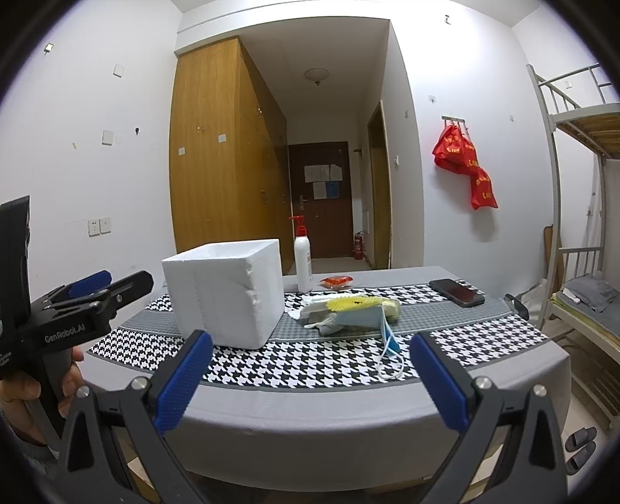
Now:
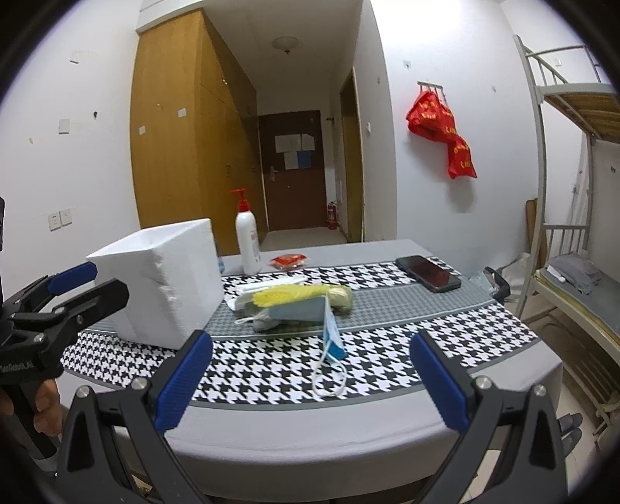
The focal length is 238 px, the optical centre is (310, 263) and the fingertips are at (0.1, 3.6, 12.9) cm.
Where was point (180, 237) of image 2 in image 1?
[264, 251]
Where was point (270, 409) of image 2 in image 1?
[344, 390]
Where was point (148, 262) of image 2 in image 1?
[240, 269]
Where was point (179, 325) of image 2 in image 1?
[258, 326]
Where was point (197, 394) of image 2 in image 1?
[276, 383]
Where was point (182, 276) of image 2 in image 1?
[263, 284]
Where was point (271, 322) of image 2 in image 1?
[336, 327]
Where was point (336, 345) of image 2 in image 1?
[395, 342]
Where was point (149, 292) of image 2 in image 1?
[235, 295]
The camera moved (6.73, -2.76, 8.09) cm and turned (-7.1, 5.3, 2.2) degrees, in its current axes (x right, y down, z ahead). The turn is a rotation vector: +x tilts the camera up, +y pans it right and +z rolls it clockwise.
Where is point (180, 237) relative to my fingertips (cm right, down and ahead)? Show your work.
Match in image 1: (264, 251)
Lens distortion: too large to triangulate
Depth by eye: about 30.5 cm
Right of the camera: about -18.7 cm
Down from the camera: about -3.8 cm
Offset = (right, down, depth) - fingertips = (-18.7, -3.8, 30.5) - (0.1, 3.6, 12.9) = (-18.8, -7.4, 17.6) cm
Between the fingers? no
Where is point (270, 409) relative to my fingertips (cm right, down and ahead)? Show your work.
Match in image 1: (344, 390)
Lens distortion: too large to triangulate
Depth by eye: about 21.5 cm
Right of the camera: about -4.2 cm
Down from the camera: about 15.4 cm
Offset = (right, down, depth) - fingertips = (-4.2, 15.4, 21.5) - (0.1, 3.6, 12.9) = (-4.3, 11.8, 8.6) cm
Between the fingers? no
